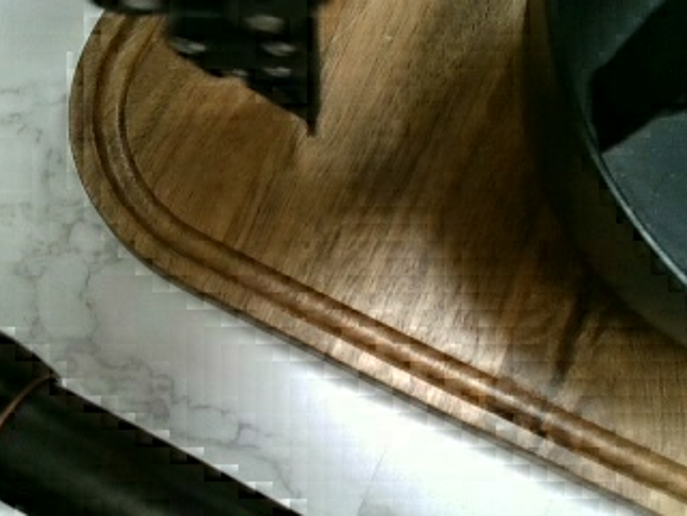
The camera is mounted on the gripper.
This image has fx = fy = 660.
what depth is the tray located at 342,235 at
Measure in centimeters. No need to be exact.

20 centimeters, roughly.

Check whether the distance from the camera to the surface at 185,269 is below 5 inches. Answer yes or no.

No.

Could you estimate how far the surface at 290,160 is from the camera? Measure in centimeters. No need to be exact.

Estimated at 20 centimeters.

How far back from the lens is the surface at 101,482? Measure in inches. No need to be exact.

4 inches.

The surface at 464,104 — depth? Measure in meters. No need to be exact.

0.21 meters from the camera.

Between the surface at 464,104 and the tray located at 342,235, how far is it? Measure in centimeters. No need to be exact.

About 6 centimeters.

